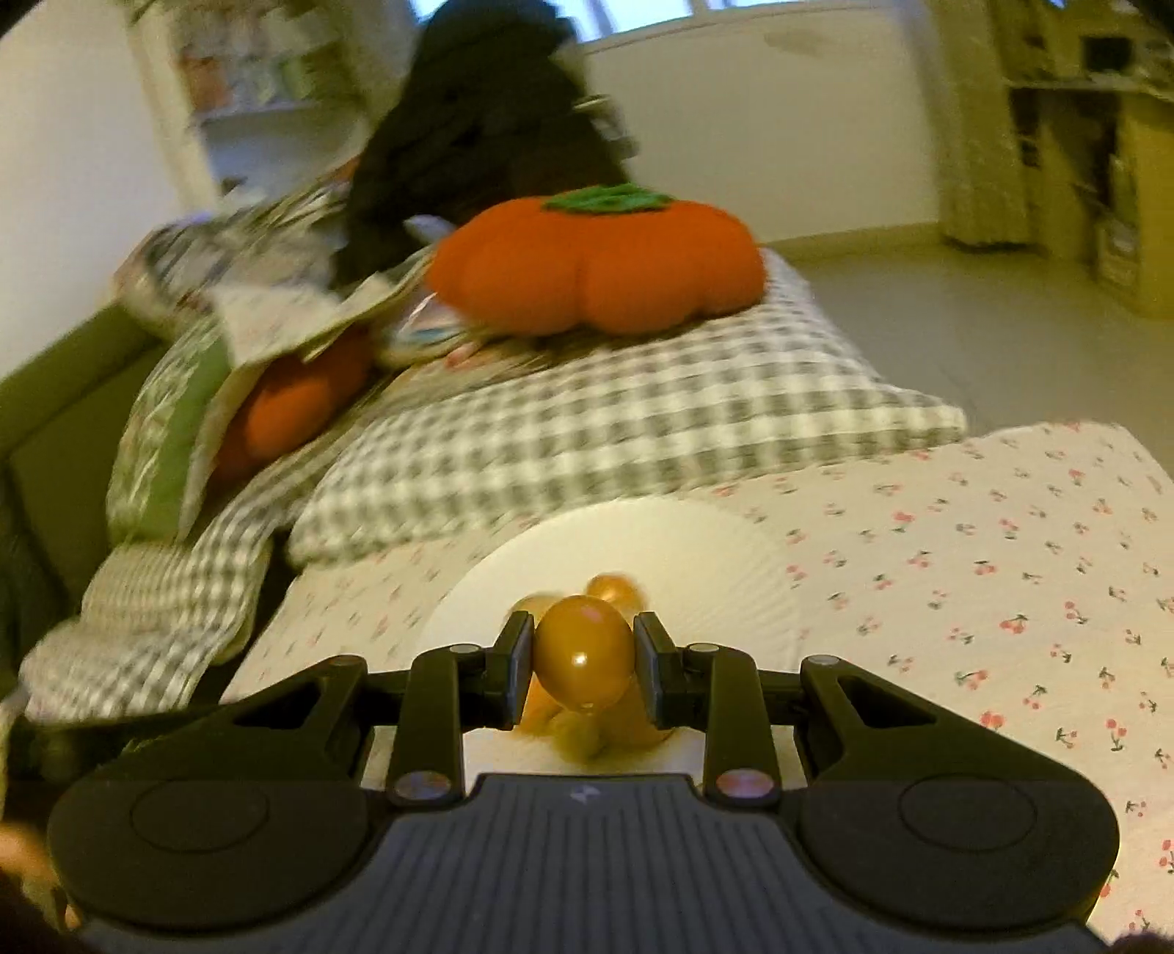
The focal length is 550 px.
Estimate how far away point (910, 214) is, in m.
1.68
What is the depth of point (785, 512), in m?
0.34
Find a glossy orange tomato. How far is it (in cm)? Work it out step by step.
Position in the image: (585, 647)
Edge pixels: (584, 596), (584, 711)
Span in the image = 711 - 596 = 115 px
Actual span ≈ 2.9 cm
Depth = focal length * actual span / span in the image = 550 * 2.9 / 115 = 13.9 cm
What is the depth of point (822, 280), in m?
1.72
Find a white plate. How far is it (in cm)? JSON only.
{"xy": [711, 574], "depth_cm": 29.0}
